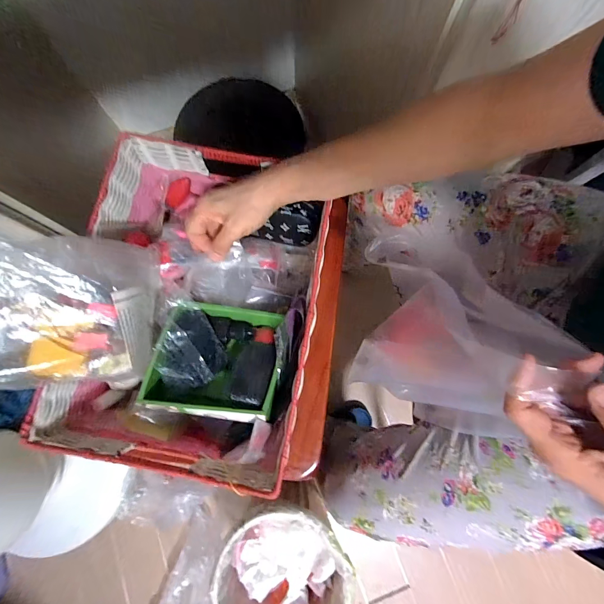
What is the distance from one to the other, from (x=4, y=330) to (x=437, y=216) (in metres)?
0.489

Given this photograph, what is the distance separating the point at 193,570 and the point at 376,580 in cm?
47.7

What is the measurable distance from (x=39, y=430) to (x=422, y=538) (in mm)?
431

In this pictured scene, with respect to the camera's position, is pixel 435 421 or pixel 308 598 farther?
pixel 308 598

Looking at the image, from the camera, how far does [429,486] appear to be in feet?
1.191

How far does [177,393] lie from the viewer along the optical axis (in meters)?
0.367

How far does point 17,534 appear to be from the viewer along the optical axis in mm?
596

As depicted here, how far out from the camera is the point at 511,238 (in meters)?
0.410

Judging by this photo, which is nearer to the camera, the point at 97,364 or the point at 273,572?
the point at 97,364

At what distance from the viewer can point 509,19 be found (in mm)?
382

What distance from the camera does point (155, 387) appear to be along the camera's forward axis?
360 mm

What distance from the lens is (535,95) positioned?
0.798ft

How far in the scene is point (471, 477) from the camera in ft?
1.175

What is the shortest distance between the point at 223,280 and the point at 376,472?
30.6 centimetres

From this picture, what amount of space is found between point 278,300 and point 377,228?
0.193 metres

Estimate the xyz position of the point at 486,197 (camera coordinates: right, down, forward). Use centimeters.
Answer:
(24.6, -13.9, 41.9)

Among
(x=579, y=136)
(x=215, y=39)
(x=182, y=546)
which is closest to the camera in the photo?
(x=579, y=136)

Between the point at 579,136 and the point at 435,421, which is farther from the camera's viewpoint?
the point at 435,421

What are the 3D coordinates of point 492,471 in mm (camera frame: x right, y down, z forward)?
(215, 192, 356)

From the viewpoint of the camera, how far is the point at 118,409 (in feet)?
1.323

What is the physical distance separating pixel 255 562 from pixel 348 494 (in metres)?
0.396

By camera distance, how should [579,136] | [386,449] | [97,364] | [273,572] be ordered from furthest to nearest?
[273,572], [386,449], [97,364], [579,136]

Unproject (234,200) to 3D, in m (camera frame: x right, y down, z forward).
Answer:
(-0.068, -0.103, 0.319)
